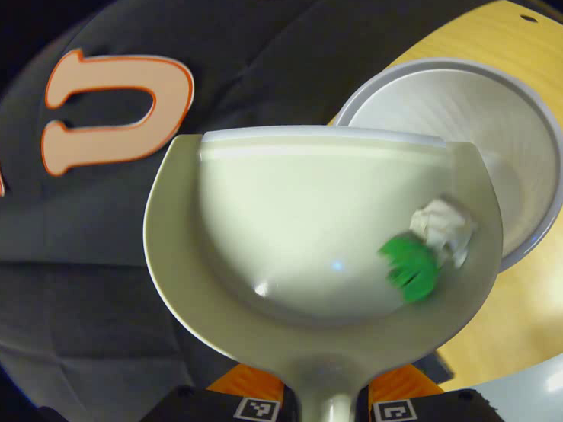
The dustpan located at <308, 218> appears at a camera distance of 13.9 centimetres.
Relative to the camera, the spot at pixel <308, 263> sits at a depth of 13.7 centimetres.
The spot at pixel <299, 265> sits 13.8 centimetres from the camera.
